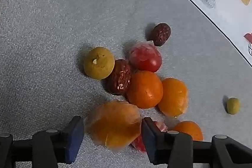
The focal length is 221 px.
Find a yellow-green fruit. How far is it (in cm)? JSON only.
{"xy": [99, 63], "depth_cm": 18.3}
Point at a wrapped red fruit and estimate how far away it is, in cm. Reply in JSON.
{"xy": [145, 56], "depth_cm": 21.5}
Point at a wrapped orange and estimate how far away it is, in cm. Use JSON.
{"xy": [114, 126], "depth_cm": 15.5}
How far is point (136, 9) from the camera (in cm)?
26.5
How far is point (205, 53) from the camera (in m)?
0.334
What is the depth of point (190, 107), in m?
0.269
